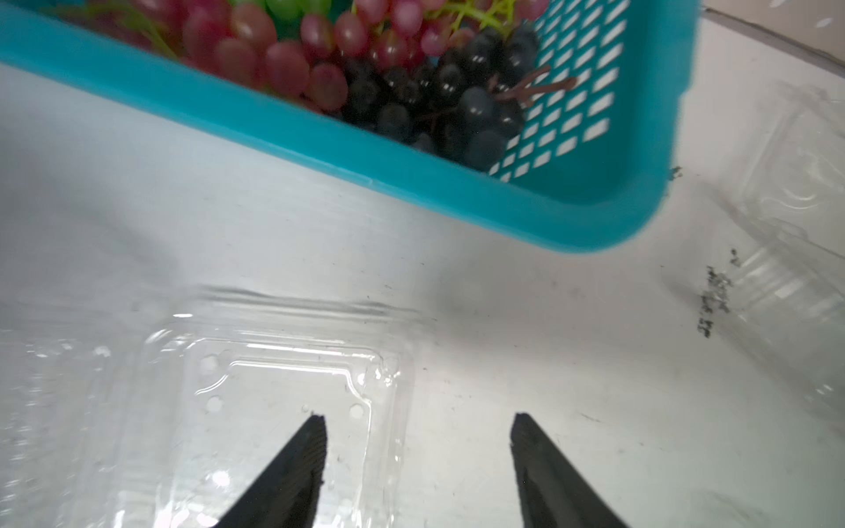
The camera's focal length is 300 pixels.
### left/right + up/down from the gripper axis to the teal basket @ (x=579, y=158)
right by 6.1 centimetres; up by 7.0 centimetres

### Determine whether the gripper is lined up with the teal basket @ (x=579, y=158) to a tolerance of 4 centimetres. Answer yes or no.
no

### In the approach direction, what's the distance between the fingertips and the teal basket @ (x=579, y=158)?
about 5.8 centimetres

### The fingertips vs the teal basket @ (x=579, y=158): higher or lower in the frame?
lower

